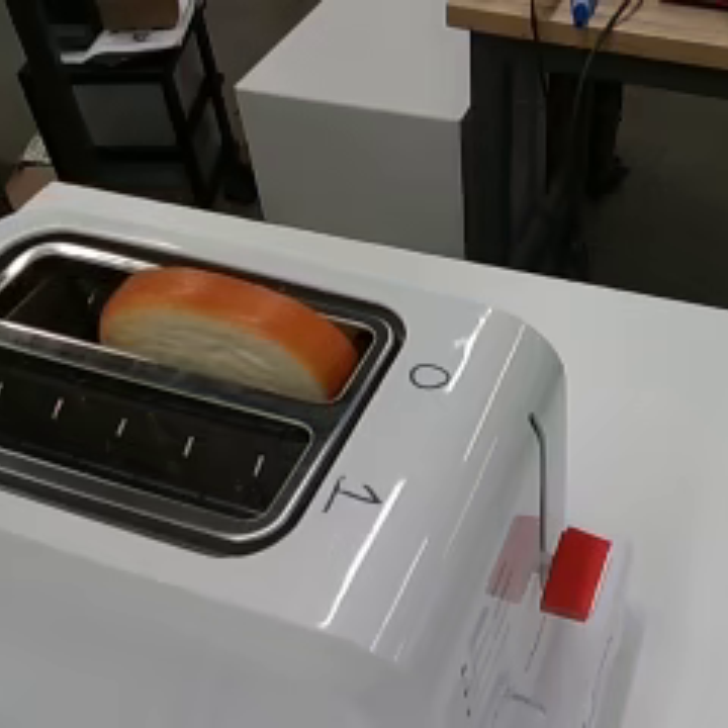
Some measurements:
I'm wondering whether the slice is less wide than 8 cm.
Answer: yes
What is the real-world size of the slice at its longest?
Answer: 9.1 cm
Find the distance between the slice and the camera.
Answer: 30.7 cm
